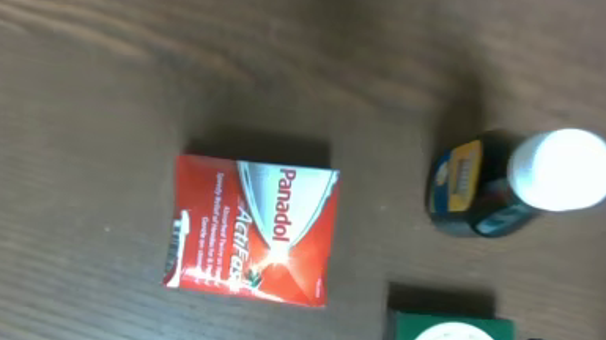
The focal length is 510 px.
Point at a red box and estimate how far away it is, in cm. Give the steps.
Pixel: (249, 249)
Endpoints: (173, 222), (331, 239)
Span in the image = √((331 - 173)² + (239 - 222)²) = 159 px
Actual span ≈ 8.1 cm
Depth = focal length × actual span / span in the image = 510 × 8.1 / 159 = 26.0 cm
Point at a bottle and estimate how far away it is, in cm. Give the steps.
Pixel: (504, 178)
Endpoints: (520, 137), (522, 225)
Span in the image = √((522 - 520)² + (225 - 137)²) = 88 px
Actual span ≈ 4.0 cm
Depth = focal length × actual span / span in the image = 510 × 4.0 / 88 = 23.2 cm
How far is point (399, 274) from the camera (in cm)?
29.4
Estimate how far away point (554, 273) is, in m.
0.30
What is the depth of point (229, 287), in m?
0.26
